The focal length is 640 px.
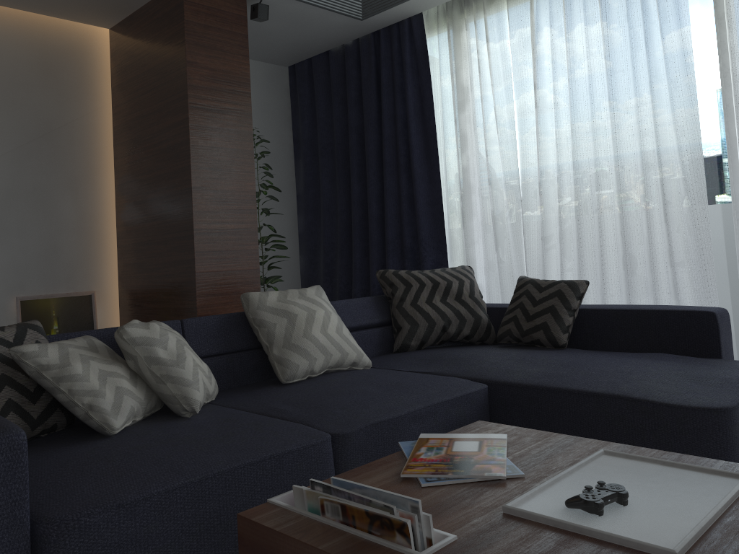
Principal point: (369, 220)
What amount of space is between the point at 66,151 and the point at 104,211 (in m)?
0.48

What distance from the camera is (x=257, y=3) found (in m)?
4.13

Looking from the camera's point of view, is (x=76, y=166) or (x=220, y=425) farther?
(x=76, y=166)

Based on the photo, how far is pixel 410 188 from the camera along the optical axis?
4.76 metres

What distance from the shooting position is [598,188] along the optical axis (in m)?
3.76

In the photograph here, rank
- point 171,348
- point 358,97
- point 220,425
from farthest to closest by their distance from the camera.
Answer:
1. point 358,97
2. point 171,348
3. point 220,425

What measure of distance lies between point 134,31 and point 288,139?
170 centimetres

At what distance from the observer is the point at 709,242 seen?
3.34m

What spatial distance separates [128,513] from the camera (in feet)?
4.77

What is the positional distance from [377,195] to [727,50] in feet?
8.23

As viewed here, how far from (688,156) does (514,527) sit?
2.89 metres

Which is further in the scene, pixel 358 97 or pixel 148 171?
pixel 358 97

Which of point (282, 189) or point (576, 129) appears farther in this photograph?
point (282, 189)

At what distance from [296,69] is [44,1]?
2111 millimetres

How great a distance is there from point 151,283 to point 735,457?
3.33 meters

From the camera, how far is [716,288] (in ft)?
10.9

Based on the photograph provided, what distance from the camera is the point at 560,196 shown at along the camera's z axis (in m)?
3.93

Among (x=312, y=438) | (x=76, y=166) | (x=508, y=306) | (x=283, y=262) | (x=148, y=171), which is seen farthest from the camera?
(x=283, y=262)

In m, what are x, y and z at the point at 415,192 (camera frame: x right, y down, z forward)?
(0.33, -0.20, 4.64)

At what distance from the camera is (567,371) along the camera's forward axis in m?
2.50

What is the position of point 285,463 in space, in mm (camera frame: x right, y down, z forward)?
(-233, 675, 1768)

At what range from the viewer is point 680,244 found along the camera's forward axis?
3448 mm

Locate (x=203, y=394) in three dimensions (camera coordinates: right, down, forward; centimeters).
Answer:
(-57, 60, 220)
